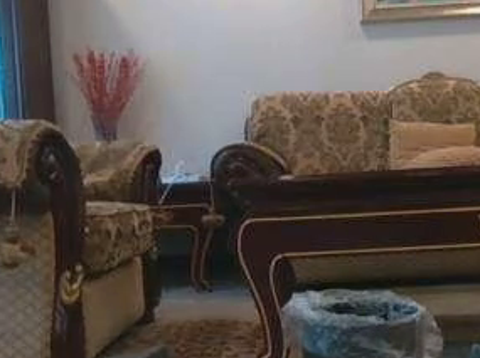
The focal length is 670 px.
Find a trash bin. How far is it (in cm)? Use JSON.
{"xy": [369, 342], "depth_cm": 110.5}
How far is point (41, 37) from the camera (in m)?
3.69
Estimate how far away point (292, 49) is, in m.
3.80
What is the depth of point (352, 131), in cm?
349.1
